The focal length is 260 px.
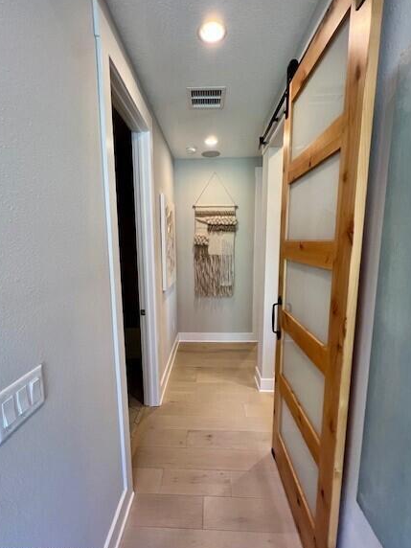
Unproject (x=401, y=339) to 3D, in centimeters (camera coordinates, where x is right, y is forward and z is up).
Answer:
(53, 72, -18)

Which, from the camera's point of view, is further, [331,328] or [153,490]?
[153,490]

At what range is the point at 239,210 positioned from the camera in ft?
11.7

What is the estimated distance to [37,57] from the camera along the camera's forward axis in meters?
0.73

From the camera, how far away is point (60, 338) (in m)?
0.83

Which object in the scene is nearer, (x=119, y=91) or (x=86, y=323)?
(x=86, y=323)

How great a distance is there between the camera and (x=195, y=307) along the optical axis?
149 inches

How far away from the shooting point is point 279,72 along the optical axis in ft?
5.59

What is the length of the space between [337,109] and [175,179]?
2.75 metres

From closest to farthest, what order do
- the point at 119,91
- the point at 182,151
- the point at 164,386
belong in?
the point at 119,91, the point at 164,386, the point at 182,151

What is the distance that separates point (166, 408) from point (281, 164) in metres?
2.38

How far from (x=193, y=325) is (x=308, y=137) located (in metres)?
2.97

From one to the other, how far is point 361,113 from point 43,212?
981 mm

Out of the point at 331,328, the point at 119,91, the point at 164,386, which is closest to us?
the point at 331,328

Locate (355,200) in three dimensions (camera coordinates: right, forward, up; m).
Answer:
(0.47, 0.84, 0.23)

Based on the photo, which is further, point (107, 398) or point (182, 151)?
point (182, 151)

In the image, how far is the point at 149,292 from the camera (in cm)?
216

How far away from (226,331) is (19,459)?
129 inches

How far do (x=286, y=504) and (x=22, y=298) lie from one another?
1.77 metres

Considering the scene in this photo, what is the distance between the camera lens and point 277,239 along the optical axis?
2.42 metres

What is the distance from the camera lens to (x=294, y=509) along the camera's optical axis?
1374 mm

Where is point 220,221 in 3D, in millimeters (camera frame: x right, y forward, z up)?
(204, 3538, 696)

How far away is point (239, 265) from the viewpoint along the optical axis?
12.0 feet
